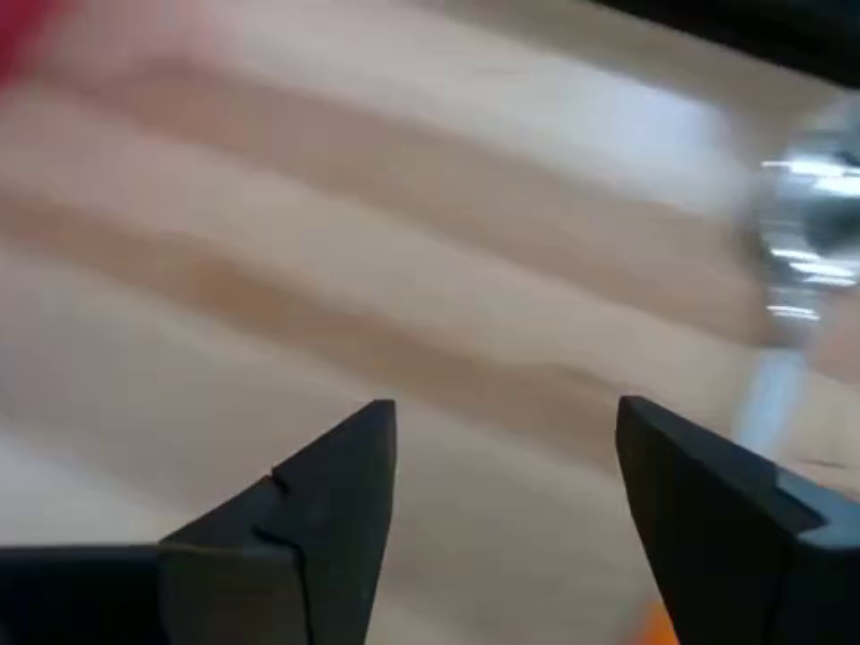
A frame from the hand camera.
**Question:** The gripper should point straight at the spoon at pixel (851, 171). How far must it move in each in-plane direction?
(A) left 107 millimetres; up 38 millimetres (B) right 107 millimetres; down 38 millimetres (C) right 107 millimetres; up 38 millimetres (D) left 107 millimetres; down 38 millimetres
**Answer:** C

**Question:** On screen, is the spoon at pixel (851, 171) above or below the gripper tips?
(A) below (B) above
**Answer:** B

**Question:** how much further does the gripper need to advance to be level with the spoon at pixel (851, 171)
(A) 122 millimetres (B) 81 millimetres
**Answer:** B

